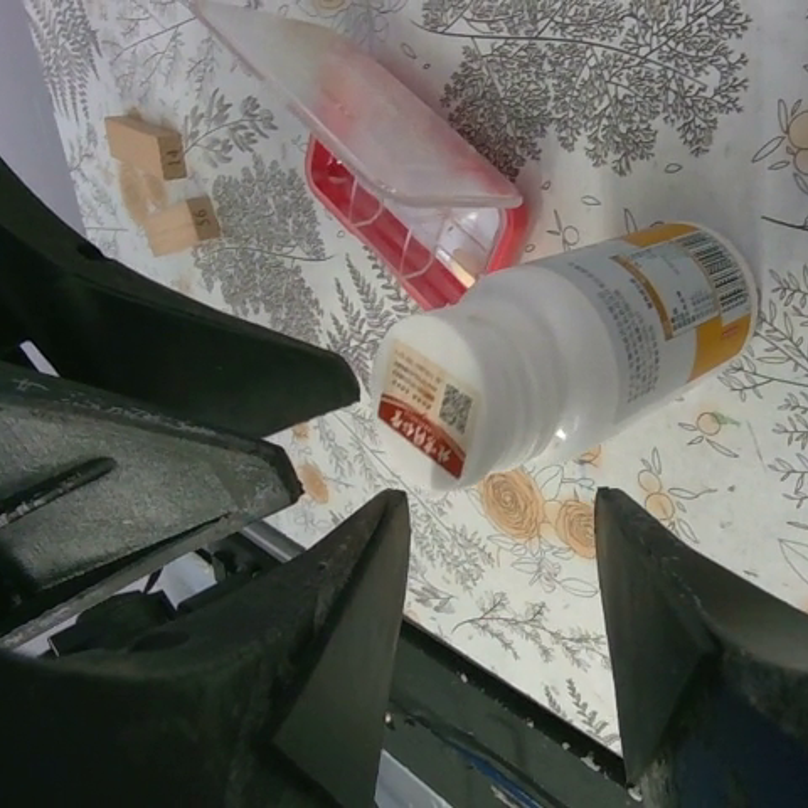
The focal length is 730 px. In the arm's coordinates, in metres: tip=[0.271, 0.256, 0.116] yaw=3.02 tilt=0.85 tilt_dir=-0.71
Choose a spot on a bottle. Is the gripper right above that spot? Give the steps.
Bottle: at (520, 371)
Where the gripper would land: (611, 439)
Error right in the image ≈ -0.007 m
Error up in the image ≈ 0.022 m
Image right, in the arm's axes = (cos(yaw), sin(yaw)) = (cos(3.02), sin(3.02)) = (-0.993, 0.121)
Image up, in the arm's axes = (-sin(yaw), cos(yaw)) = (-0.121, -0.993)
Move = error right · image right + error up · image up = -0.007 · (-0.993, 0.121) + 0.022 · (-0.121, -0.993) = (0.004, -0.023) m
New position = tip + move = (0.271, 0.256) + (0.004, -0.023) = (0.275, 0.233) m
Length of the move = √(0.004² + (-0.023)²) = 0.023 m
Lined up (within 0.02 m)? 0.023 ≥ 0.02, so no
